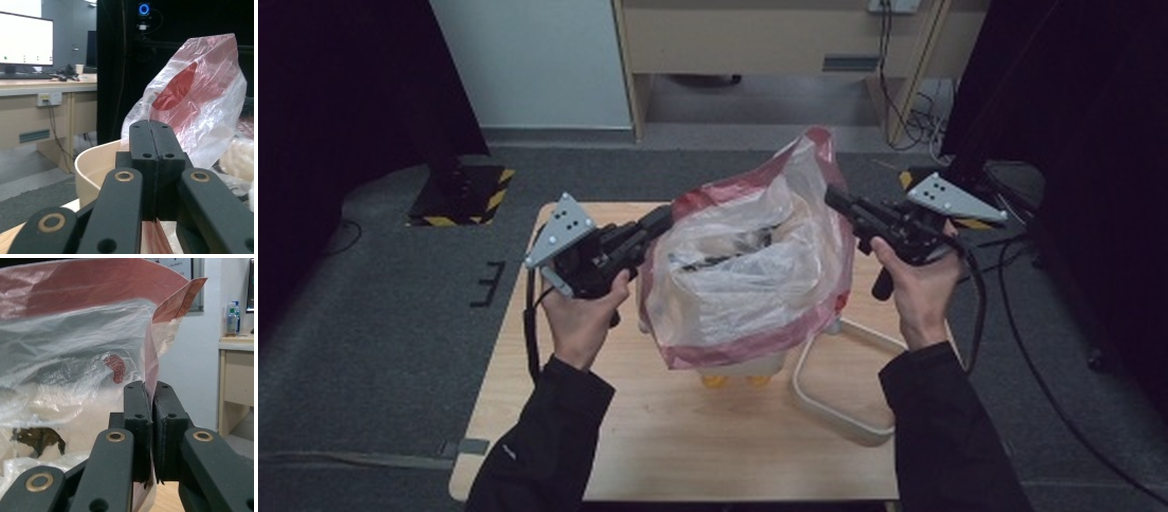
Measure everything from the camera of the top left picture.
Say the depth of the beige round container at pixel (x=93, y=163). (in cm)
19.9 centimetres
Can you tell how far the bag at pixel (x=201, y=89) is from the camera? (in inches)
7.5 inches
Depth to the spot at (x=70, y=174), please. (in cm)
186.8 centimetres
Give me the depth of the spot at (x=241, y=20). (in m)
1.123 metres
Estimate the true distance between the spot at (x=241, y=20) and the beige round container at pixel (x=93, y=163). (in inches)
48.4 inches
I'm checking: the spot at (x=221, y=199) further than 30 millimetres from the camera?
Yes
